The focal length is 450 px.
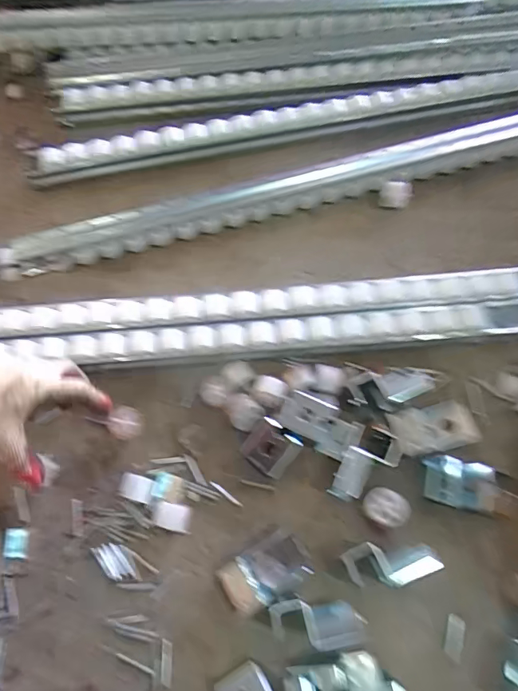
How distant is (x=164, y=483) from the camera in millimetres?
499

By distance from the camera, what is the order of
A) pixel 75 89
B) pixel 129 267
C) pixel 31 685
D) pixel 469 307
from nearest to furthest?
pixel 31 685 → pixel 469 307 → pixel 129 267 → pixel 75 89

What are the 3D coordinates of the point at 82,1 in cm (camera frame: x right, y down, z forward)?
(-30.9, -59.9, 76.9)

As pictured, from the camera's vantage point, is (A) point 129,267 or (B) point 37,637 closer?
(B) point 37,637

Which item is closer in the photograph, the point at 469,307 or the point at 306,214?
the point at 469,307

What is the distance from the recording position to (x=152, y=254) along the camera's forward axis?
0.630 meters

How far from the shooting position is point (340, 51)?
0.721m

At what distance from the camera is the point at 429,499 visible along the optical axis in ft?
1.620

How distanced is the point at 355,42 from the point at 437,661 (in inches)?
32.48

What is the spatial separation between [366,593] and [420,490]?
0.398 feet

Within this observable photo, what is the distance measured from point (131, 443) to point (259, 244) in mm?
316

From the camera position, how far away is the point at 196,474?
0.509 meters

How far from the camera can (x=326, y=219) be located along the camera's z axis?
2.122 feet

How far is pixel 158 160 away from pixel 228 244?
183 millimetres

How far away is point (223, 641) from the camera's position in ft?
1.450

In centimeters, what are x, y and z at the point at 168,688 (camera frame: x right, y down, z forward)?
(-8.8, 33.0, 42.6)

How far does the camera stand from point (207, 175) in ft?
2.273

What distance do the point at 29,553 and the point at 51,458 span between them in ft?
0.333

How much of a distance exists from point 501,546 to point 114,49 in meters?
0.908

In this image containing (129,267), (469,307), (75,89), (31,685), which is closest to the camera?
(31,685)

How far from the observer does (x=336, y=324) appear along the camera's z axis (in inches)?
21.23

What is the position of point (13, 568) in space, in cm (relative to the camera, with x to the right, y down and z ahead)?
(-26.0, 23.6, 45.8)

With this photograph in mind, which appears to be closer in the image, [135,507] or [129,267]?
[135,507]
